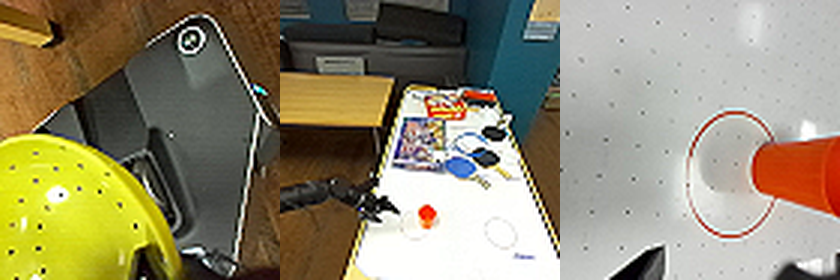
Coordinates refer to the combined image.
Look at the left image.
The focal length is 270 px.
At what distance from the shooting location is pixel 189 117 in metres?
0.569

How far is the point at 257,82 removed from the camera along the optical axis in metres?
0.592

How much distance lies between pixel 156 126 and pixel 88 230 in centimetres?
46.5

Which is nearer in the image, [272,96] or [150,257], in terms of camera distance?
[150,257]

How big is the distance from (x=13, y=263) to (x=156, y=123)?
1.586 ft

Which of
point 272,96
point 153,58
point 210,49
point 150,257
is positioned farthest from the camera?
point 272,96

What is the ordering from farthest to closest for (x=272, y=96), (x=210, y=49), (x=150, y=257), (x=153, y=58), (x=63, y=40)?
(x=63, y=40) > (x=272, y=96) > (x=153, y=58) > (x=210, y=49) > (x=150, y=257)

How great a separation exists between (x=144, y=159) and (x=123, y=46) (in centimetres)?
51.9

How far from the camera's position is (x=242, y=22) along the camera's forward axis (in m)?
0.766

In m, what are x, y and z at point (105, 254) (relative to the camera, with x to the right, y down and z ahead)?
(-0.020, 0.066, 0.153)

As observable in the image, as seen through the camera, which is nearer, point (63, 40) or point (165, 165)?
point (165, 165)

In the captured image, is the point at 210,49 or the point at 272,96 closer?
the point at 210,49

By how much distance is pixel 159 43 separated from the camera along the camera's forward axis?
59.8cm

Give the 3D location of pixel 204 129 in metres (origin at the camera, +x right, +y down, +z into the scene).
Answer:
(0.128, -0.021, 0.555)

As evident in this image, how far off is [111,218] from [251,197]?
0.465 metres

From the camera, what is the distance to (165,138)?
0.595 m

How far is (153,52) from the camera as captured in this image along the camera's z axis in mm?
605

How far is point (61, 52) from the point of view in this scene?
1.074 meters

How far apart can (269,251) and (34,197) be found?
851mm

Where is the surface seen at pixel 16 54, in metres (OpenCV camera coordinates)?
(-0.568, -0.392, 1.196)

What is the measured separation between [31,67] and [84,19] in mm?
346

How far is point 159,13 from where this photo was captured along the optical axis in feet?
2.864

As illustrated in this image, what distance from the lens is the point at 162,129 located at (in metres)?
0.598
